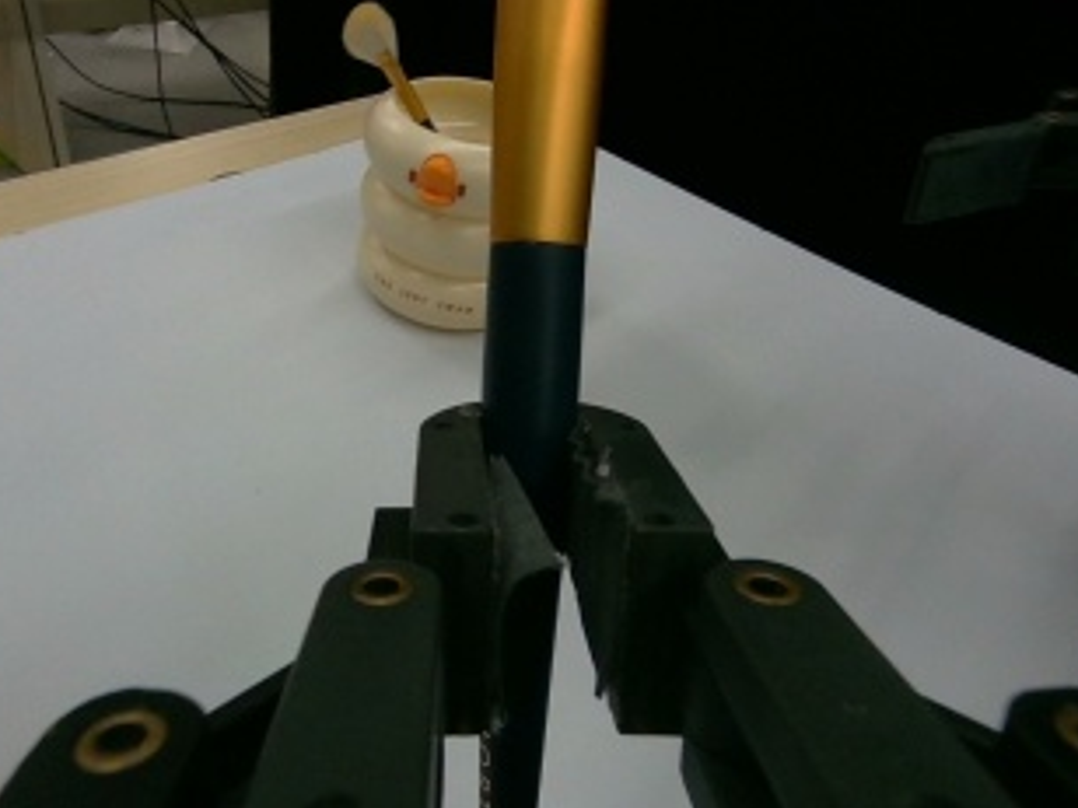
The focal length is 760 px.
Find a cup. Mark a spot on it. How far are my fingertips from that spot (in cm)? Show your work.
Where the fingertips would meet: at (530, 466), depth: about 11.4 cm
Cup: at (425, 180), depth: about 32.9 cm
Ahead = object depth - fingertip depth = 32.9 - 11.4 = 21.5 cm
Right of the fingertips: about -2.7 cm
Down from the fingertips: about -11.0 cm
Straight-line distance = sqrt(ahead^2 + right^2 + down^2) = sqrt(21.5^2 + (-2.7)^2 + (-11.0)^2) = 24.3 cm
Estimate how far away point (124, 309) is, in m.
0.367
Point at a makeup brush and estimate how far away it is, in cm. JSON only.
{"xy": [369, 40], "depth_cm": 34.0}
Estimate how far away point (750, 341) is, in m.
0.434
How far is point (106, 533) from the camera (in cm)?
27.4
